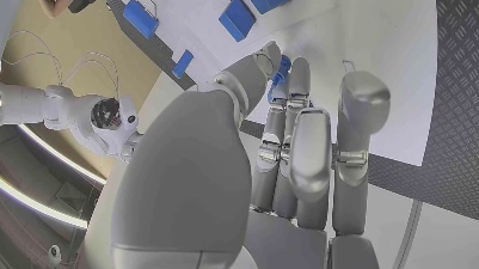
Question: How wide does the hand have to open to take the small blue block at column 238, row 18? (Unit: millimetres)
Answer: Probably around 20 millimetres.

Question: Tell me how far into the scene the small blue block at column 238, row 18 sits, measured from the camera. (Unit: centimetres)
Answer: Around 10.6 centimetres.

